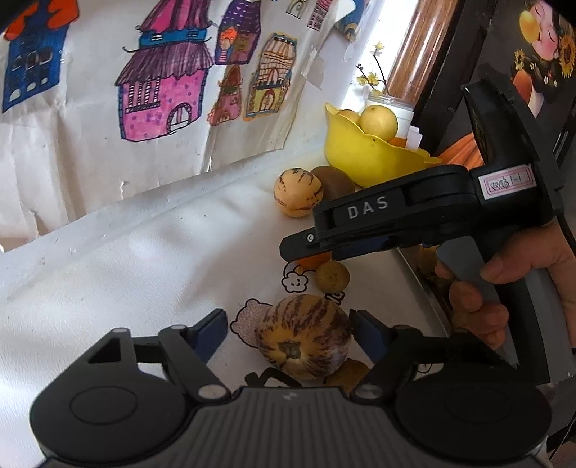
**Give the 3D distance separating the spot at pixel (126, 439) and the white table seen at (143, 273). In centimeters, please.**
14.9 cm

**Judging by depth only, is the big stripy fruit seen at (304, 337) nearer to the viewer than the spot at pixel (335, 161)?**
yes

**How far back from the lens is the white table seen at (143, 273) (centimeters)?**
16.7 cm

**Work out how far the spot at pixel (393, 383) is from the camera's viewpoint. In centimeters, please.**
6.1 cm

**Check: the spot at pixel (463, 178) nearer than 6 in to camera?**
yes

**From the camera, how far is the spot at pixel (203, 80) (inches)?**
6.6 in

